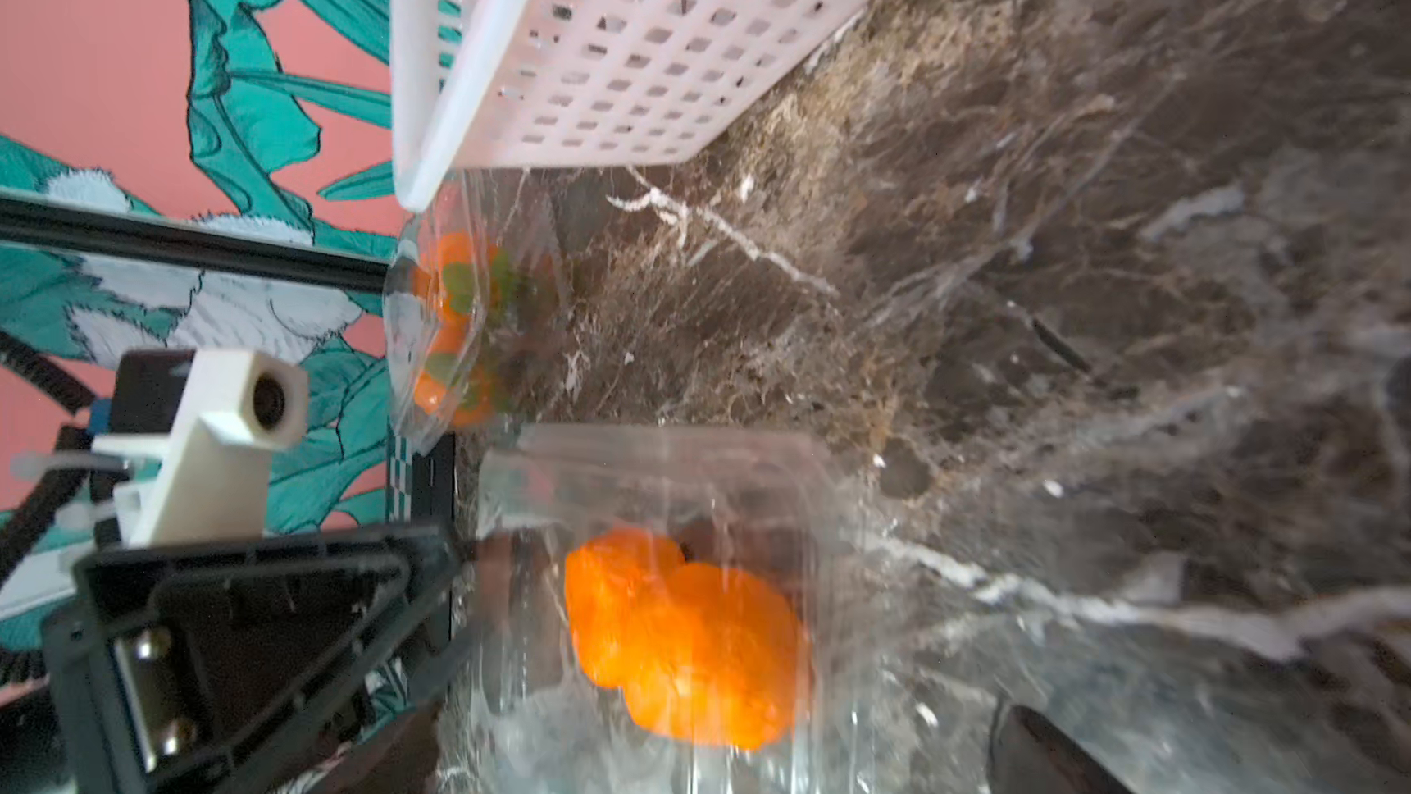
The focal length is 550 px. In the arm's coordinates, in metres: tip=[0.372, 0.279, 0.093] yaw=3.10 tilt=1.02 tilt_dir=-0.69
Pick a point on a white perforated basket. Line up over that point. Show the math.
White perforated basket: pixel (600, 32)
Spot straight below the gripper: (957, 645)
Error right in the image ≈ -0.042 m
Error up in the image ≈ 0.141 m
Image right, in the arm's axes = (cos(yaw), sin(yaw)) = (cos(3.10), sin(3.10)) = (-0.999, 0.042)
Image up, in the arm's axes = (-sin(yaw), cos(yaw)) = (-0.042, -0.999)
Move = error right × image right + error up × image up = -0.042 × (-0.999, 0.042) + 0.141 × (-0.042, -0.999) = (0.036, -0.143) m
Goal = tip + move = (0.372, 0.279) + (0.036, -0.143) = (0.408, 0.136) m
Distance to move = √(0.036² + (-0.143)²) = 0.147 m
Lined up already (within 0.02 m)? 0.147 ≥ 0.02, so no
